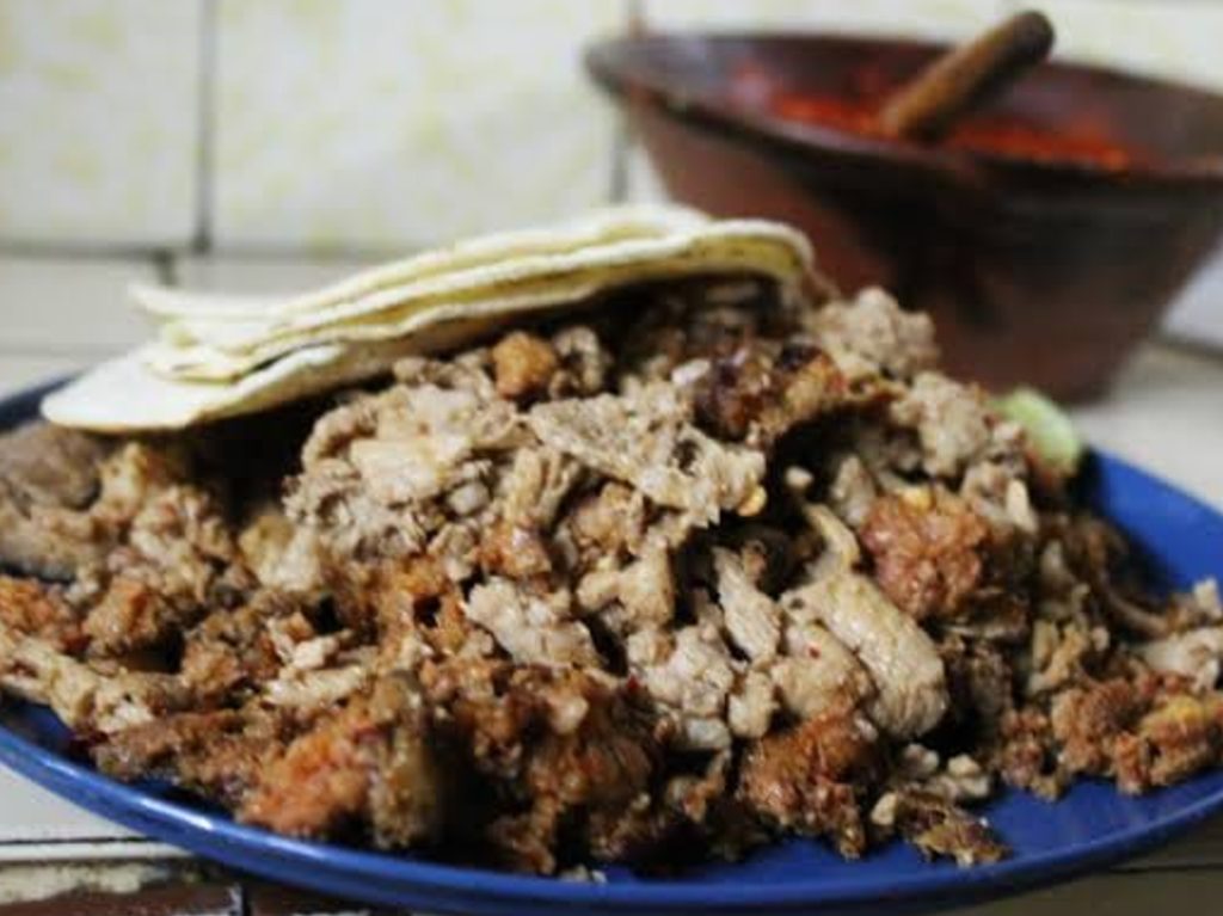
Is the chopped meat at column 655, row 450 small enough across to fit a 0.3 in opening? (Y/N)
N
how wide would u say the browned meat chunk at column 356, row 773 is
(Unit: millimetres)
21 mm
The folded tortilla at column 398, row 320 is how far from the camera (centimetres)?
50.3 cm
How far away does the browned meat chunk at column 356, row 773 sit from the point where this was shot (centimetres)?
42.3 cm
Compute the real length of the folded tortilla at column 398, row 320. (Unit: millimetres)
139 mm
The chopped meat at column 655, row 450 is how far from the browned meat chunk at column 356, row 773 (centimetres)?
9.2 cm
